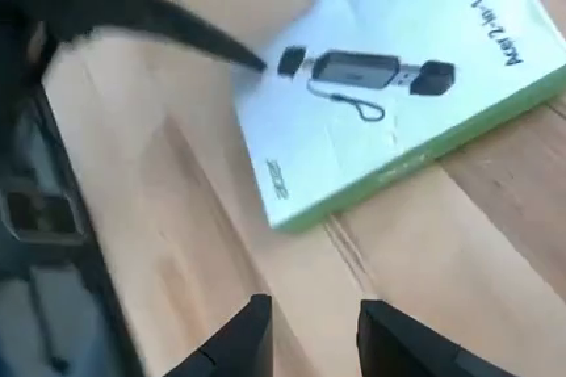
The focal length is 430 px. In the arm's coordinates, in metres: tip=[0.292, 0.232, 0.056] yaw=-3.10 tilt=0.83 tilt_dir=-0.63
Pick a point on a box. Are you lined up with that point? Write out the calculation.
Box: at (395, 76)
Spot straight below the gripper: (419, 304)
Offset right in the image: about -0.001 m
Offset up in the image: about 0.084 m
Image right, in the arm's axes = (cos(yaw), sin(yaw)) = (cos(-3.10), sin(-3.10)) = (-0.999, -0.042)
Image up, in the arm's axes = (-sin(yaw), cos(yaw)) = (0.042, -0.999)
Move = offset right * image right + offset up * image up = -0.001 * (-0.999, -0.042) + 0.084 * (0.042, -0.999) = (0.005, -0.084) m
Goal = tip + move = (0.292, 0.232) + (0.005, -0.084) = (0.297, 0.148) m
Distance to move = sqrt(0.005^2 + (-0.084)^2) = 0.084 m
Lined up (within 0.02 m)? 0.084 >= 0.02, so no
